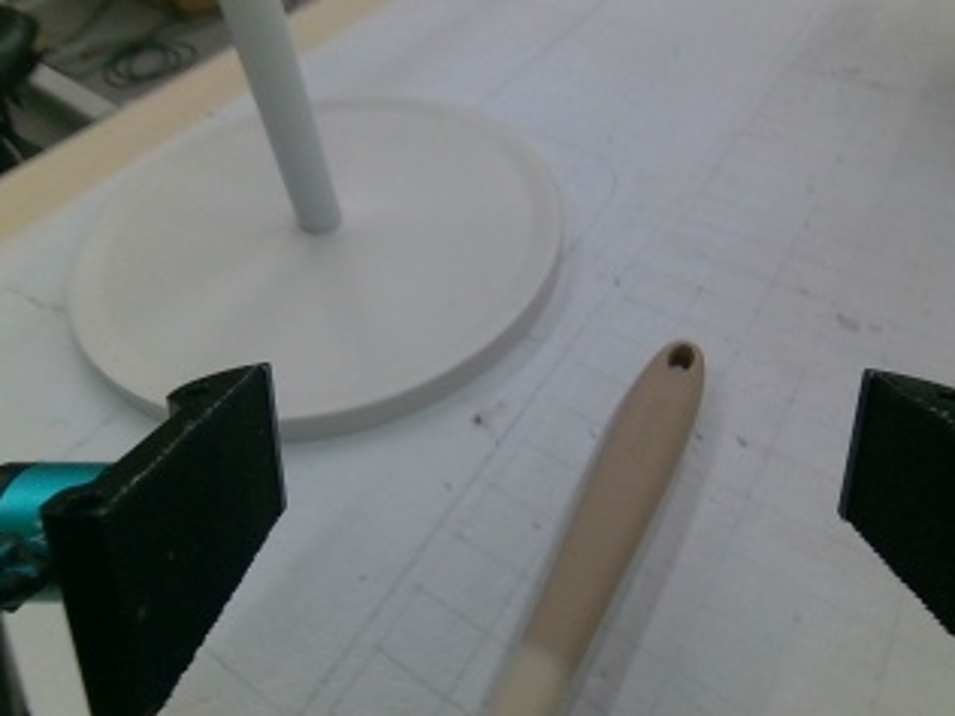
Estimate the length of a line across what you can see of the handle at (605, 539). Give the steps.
Real size: about 1.9 cm
Endpoints: (570, 523), (634, 552)
Size in the image = sqrt((634 - 570)^2 + (552 - 523)^2) = 70 px
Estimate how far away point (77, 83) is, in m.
1.731
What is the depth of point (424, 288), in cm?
25.7
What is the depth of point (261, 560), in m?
0.199
